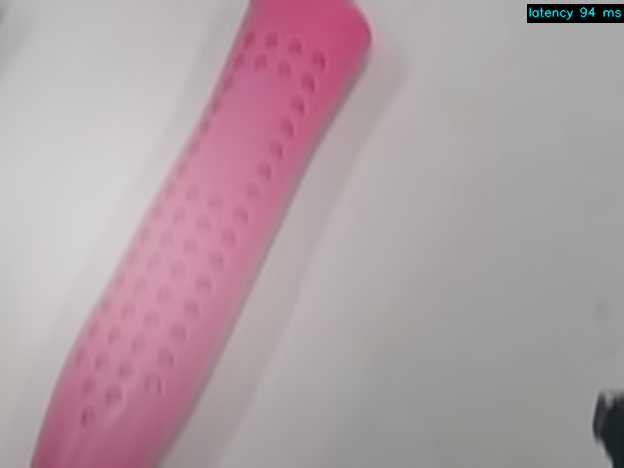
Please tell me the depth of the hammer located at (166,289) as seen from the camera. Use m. 0.147 m
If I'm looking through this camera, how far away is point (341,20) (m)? 0.173 m
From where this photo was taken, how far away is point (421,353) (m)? 0.155 m
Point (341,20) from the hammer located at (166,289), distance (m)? 0.060 m
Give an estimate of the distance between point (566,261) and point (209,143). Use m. 0.063 m
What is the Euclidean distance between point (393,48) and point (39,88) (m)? 0.069 m
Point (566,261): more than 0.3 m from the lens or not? No
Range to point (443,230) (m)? 0.165 m
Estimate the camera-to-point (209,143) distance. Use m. 0.160 m
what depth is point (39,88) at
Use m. 0.184 m
